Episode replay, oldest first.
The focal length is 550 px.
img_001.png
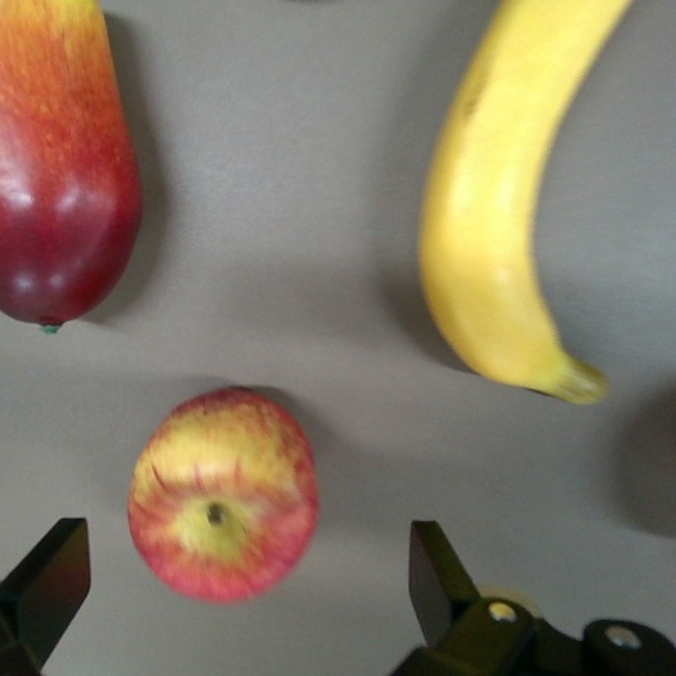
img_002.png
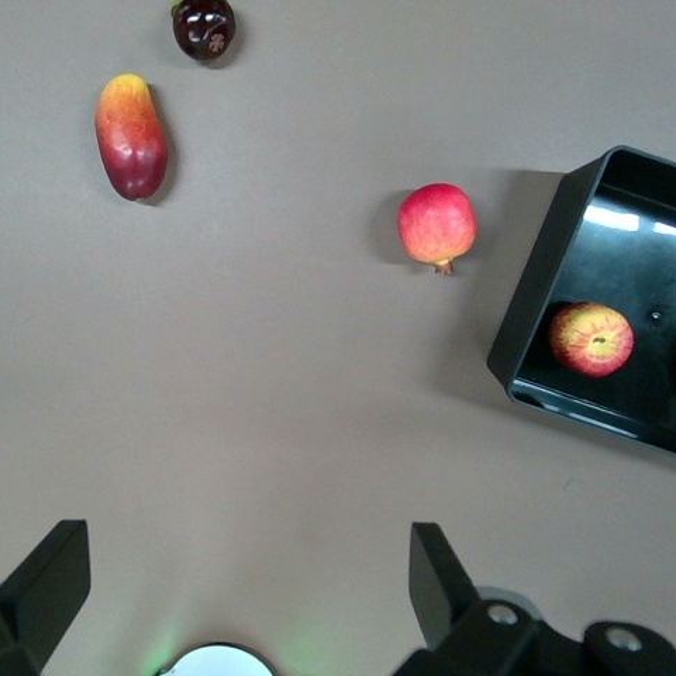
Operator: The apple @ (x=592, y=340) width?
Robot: 0.078 m.
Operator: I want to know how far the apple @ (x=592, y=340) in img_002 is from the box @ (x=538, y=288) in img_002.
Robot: 0.074 m.
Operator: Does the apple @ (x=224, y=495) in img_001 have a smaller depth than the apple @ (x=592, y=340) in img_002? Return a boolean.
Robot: True
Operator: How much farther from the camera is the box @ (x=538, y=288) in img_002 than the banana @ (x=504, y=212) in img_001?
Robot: 0.339 m.
